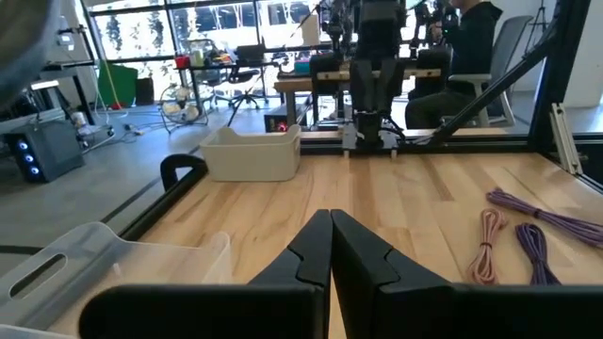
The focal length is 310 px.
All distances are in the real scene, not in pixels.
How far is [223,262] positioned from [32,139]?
3236 mm

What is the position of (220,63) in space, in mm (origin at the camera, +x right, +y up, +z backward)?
(-973, 1271, -3536)

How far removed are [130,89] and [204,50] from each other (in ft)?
3.582

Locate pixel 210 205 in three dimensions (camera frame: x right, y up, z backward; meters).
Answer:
(-0.168, -0.059, -0.550)

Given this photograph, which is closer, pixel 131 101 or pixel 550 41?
pixel 550 41

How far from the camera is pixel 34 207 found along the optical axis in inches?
90.87

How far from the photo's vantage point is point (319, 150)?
0.739 metres

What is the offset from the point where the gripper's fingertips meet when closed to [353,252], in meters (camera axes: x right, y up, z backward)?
(0.002, 0.000, 0.036)

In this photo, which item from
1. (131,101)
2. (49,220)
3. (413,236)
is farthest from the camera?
(131,101)

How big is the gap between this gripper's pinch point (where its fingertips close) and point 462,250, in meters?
0.361

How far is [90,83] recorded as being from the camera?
386.9 centimetres

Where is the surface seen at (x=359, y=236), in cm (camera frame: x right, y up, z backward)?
(1.5, -1.7, -8.2)

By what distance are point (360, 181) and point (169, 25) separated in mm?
4145

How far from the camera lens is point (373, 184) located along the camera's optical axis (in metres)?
0.584

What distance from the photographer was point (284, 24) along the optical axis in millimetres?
3601

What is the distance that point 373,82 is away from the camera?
433mm

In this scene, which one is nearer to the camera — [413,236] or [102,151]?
[413,236]

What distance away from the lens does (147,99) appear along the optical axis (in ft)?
13.144

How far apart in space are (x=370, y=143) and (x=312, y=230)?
0.650 metres

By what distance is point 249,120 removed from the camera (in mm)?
3595

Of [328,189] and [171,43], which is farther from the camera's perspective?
[171,43]

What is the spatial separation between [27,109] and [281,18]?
9.228 feet

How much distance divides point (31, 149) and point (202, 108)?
5.742 feet

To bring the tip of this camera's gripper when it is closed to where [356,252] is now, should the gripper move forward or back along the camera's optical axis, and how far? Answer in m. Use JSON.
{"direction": "back", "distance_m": 0.037}

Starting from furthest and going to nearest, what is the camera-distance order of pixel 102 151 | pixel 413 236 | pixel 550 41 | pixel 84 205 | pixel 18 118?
pixel 102 151, pixel 18 118, pixel 84 205, pixel 550 41, pixel 413 236

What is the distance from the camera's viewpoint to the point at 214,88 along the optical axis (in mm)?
3898

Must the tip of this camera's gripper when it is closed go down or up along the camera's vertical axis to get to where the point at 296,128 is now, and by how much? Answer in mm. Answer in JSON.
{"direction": "up", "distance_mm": 117}
